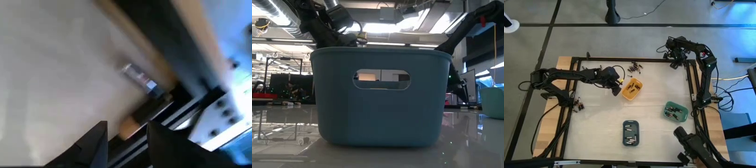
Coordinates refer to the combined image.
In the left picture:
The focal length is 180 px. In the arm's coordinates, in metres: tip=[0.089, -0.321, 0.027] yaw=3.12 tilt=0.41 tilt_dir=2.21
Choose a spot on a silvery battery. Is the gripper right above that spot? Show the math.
Silvery battery: at (138, 76)
Where the gripper would land: (113, 98)
Gap right in the image ~ 0.017 m
Gap up in the image ~ 0.018 m
Image right, in the arm's axes = (cos(yaw), sin(yaw)) = (cos(3.12), sin(3.12)) = (-1.000, 0.022)
Image up, in the arm's axes = (-sin(yaw), cos(yaw)) = (-0.022, -1.000)
Move = gap right * image right + gap up * image up = 0.017 * (-1.000, 0.022) + 0.018 * (-0.022, -1.000) = (-0.017, -0.018) m
Goal = tip + move = (0.089, -0.321) + (-0.017, -0.018) = (0.072, -0.339) m
Distance to move = sqrt((-0.017)**2 + (-0.018)**2) = 0.025 m
Lined up (within 0.02 m)? 0.025 >= 0.02, so no
